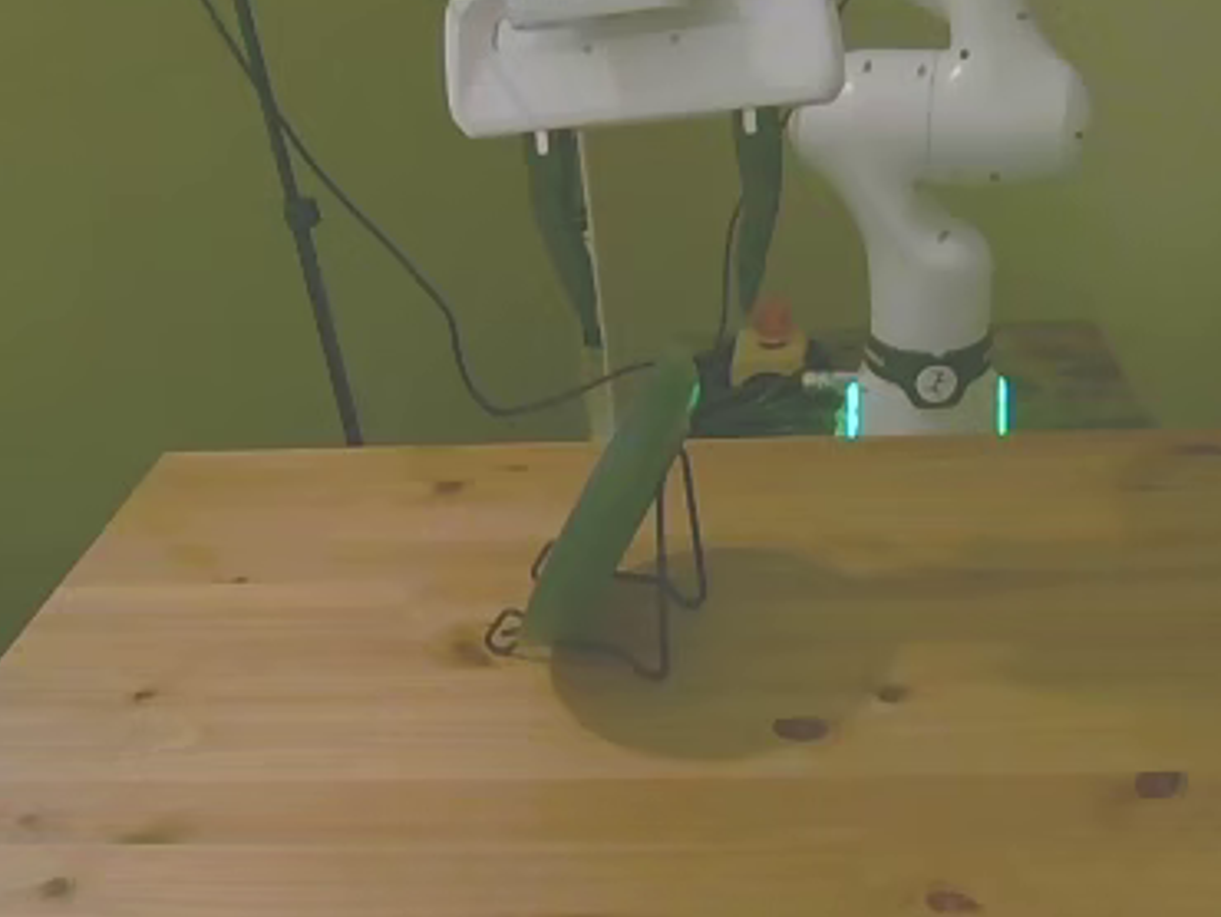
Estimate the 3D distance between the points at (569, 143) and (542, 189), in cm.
2.7
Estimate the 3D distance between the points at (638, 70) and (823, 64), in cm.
9.1
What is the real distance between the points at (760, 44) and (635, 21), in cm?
6.4
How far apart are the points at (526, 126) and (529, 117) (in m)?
0.008
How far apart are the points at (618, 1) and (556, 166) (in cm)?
8.5
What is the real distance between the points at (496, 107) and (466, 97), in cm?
1.6
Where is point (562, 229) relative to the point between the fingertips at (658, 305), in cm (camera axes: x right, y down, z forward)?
-4.9, -3.7, -1.0
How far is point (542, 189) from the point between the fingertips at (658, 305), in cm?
8.3
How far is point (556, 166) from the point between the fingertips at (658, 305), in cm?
8.6
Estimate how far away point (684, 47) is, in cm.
61.4
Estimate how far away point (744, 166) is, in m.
0.630
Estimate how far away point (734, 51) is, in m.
0.609
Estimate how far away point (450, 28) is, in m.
0.633
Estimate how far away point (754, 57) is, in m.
0.608
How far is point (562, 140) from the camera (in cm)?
64.8
